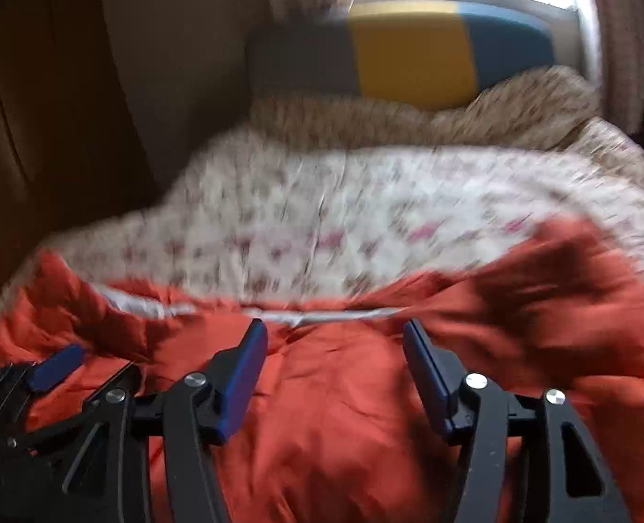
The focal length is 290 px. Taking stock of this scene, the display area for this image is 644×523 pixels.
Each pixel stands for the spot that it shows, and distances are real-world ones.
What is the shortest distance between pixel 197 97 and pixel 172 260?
1264 millimetres

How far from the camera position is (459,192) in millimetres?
316

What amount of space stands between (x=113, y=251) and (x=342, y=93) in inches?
30.90

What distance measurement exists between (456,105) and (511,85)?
22.4 centimetres

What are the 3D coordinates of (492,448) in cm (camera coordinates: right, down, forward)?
(3.7, 4.2, 4.5)

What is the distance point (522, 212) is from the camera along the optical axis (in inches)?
10.34

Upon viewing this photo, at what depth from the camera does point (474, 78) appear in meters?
0.694

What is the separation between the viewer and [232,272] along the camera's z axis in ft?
0.939

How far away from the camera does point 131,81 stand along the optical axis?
3.671 feet

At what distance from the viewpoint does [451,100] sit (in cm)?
74.3

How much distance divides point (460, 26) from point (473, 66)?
151 millimetres

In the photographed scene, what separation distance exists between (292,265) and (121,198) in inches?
61.31

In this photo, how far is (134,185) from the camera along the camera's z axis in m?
1.404

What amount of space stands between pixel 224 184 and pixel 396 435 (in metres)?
0.597

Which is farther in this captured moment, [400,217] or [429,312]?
[400,217]

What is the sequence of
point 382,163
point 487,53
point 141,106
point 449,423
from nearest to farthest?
1. point 449,423
2. point 382,163
3. point 487,53
4. point 141,106

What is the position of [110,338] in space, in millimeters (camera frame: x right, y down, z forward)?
(-138, 51, 147)

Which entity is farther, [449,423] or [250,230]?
[250,230]

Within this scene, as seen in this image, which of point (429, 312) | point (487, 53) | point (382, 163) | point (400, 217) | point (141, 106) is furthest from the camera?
point (141, 106)

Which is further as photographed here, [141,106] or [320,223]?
[141,106]

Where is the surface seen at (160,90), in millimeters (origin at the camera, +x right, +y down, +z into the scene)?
(-879, -906, 1169)

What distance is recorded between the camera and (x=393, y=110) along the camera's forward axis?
0.743 m

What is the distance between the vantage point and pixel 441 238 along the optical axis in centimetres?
26.5
